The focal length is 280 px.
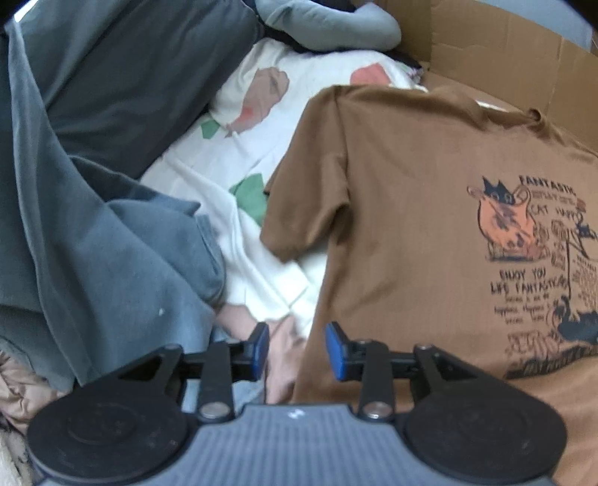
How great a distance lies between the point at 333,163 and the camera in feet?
0.951

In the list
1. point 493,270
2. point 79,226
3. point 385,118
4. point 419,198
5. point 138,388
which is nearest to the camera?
point 138,388

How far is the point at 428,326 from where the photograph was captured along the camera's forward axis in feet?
0.642

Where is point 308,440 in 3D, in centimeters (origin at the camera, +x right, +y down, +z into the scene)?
(0.2, 4.0, 5.1)

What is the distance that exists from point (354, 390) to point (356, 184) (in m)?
0.201

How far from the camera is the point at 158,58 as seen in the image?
300 mm

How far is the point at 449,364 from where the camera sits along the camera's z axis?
0.082 metres

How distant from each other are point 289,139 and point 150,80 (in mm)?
244

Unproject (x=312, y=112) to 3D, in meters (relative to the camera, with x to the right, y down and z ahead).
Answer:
(0.019, -0.183, 0.311)

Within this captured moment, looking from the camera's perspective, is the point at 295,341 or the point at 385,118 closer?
the point at 295,341

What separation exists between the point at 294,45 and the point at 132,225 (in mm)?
448

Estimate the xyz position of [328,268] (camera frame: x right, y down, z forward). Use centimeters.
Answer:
(2.7, 0.8, 23.4)

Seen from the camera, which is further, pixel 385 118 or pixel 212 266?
pixel 385 118

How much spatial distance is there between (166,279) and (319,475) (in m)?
0.195

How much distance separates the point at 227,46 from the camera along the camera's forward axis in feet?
1.156

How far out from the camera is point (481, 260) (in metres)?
0.216

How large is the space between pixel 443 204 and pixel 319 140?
16.1cm

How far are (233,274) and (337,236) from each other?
10.1cm

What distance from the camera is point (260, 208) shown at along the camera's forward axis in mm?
277

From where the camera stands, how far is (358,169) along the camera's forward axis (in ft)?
0.942

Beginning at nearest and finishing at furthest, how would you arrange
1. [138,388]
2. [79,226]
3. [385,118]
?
1. [138,388]
2. [79,226]
3. [385,118]

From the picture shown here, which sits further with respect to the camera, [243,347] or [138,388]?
[243,347]

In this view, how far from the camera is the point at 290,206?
270 millimetres
